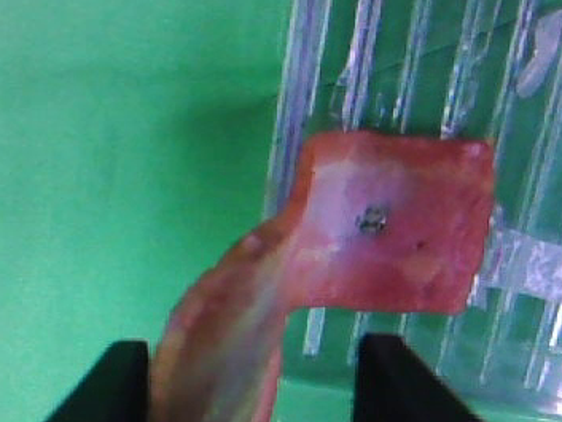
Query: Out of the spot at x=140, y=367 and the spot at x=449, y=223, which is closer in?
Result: The spot at x=140, y=367
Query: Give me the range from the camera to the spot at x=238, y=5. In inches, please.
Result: Roughly 6.7 inches
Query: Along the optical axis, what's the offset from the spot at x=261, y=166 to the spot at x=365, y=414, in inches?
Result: Roughly -2.8 inches
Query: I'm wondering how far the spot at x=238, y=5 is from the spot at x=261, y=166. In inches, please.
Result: Roughly 1.5 inches
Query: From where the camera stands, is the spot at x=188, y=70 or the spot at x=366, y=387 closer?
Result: The spot at x=366, y=387
